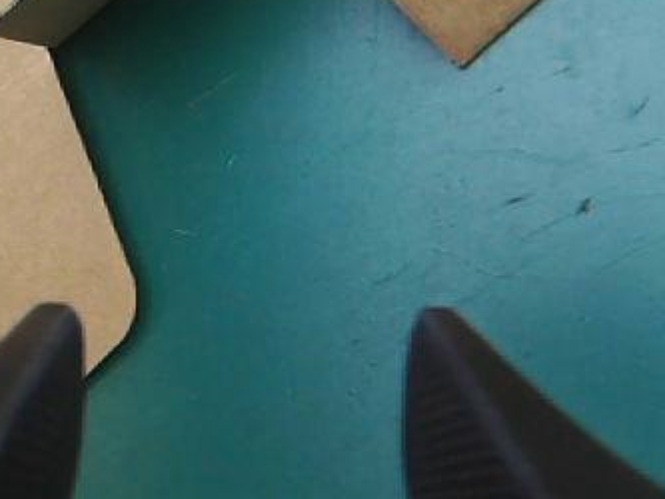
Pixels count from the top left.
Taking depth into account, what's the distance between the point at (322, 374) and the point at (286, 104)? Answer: Approximately 3 inches.
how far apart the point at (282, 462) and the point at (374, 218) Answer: Approximately 3 inches.
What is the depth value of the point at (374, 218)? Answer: Approximately 12 inches.
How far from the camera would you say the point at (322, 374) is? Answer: Approximately 12 inches.
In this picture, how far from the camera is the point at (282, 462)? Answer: Approximately 13 inches.
